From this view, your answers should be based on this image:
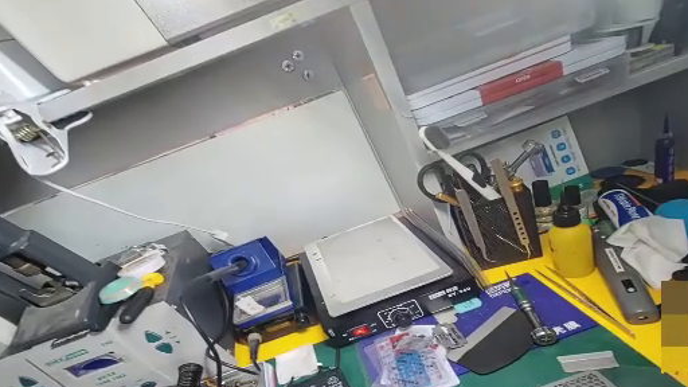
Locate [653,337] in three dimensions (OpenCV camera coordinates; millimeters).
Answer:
(239, 144, 299)

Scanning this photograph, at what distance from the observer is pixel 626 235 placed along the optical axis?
386mm

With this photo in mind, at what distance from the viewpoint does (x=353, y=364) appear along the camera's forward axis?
0.366 m

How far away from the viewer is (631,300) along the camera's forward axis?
32.3 cm

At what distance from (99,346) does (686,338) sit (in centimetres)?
48.9

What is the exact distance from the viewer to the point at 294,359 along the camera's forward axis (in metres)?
0.409

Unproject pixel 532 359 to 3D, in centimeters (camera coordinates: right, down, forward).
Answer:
(15.2, 17.4, 30.8)

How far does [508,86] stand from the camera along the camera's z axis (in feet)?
1.347

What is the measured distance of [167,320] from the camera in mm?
373

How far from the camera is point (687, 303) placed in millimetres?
303

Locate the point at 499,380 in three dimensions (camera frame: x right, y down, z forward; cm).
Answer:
(12.4, 19.3, 30.1)

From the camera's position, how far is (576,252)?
38.4 centimetres

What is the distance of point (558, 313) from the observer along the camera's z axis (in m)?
0.351

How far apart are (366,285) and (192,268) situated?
21.9 cm
